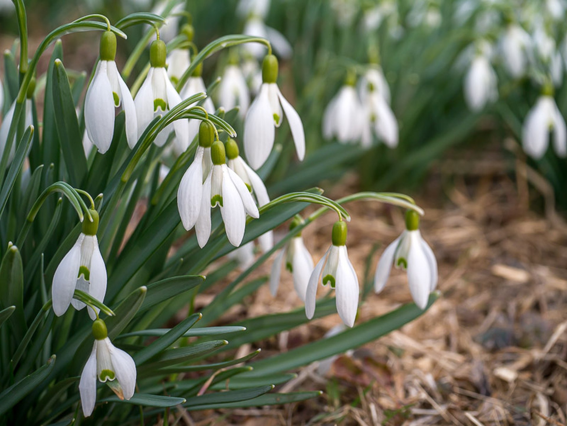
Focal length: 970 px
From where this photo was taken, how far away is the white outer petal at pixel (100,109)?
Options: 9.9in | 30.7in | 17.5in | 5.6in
9.9in
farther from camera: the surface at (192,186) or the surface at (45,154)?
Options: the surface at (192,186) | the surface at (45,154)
the surface at (45,154)
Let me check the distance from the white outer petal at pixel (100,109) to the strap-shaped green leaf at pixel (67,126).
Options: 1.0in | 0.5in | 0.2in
1.0in
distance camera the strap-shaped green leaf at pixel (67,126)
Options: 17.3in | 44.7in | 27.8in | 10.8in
10.8in
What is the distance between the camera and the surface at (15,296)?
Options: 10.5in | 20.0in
10.5in
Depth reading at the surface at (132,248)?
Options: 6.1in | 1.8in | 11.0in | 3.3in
11.0in
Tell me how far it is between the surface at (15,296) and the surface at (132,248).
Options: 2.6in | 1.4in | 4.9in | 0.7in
1.4in
